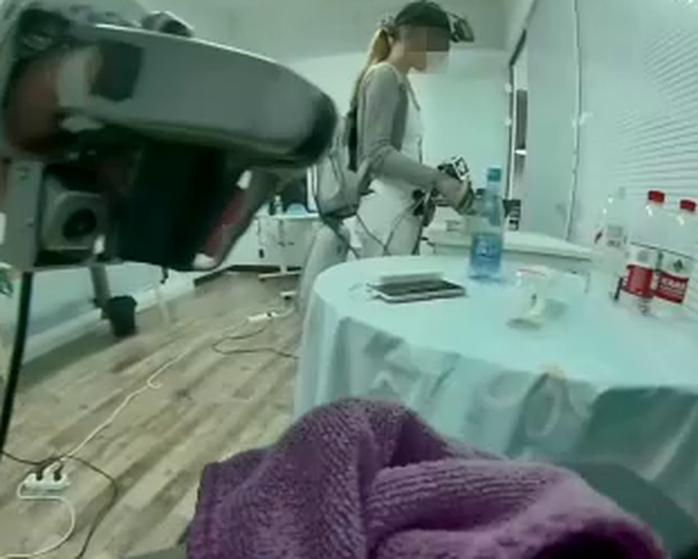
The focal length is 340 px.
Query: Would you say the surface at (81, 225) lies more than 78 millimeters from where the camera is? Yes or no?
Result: Yes
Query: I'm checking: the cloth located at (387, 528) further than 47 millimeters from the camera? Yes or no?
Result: Yes
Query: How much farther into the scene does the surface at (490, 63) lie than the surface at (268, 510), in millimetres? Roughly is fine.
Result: 3247 millimeters
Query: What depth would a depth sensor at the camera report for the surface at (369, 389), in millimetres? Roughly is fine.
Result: 446 millimeters
